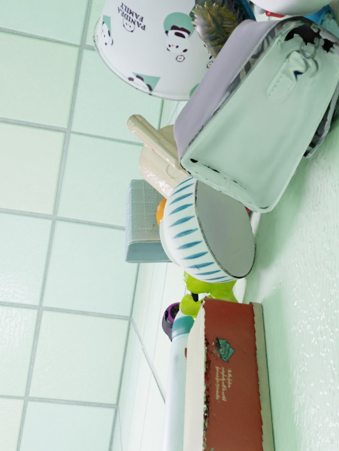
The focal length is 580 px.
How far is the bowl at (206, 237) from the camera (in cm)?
59.1
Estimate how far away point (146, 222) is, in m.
0.854
